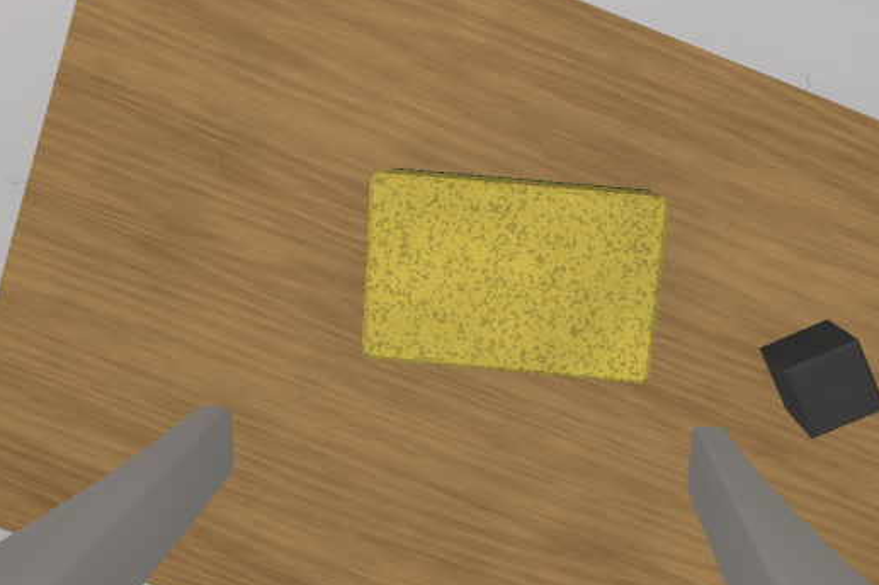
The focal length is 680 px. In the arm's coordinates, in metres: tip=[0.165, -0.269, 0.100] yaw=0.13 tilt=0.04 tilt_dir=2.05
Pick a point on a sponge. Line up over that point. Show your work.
Sponge: pixel (512, 274)
Going straight down, the gripper lands at: (500, 281)
Error right in the picture: about 0.004 m
Error up in the picture: about 0.003 m
Picture right, in the arm's axes = (cos(yaw), sin(yaw)) = (cos(0.13), sin(0.13)) = (0.992, 0.130)
Picture up, in the arm's axes = (-sin(yaw), cos(yaw)) = (-0.130, 0.992)
Move = error right * picture right + error up * picture up = 0.004 * (0.992, 0.130) + 0.003 * (-0.130, 0.992) = (0.004, 0.003) m
Goal = tip + move = (0.165, -0.269) + (0.004, 0.003) = (0.169, -0.266) m
Length of the move = sqrt(0.004^2 + 0.003^2) = 0.005 m
Already lined up (within 0.02 m)? 0.005 < 0.02, so yes
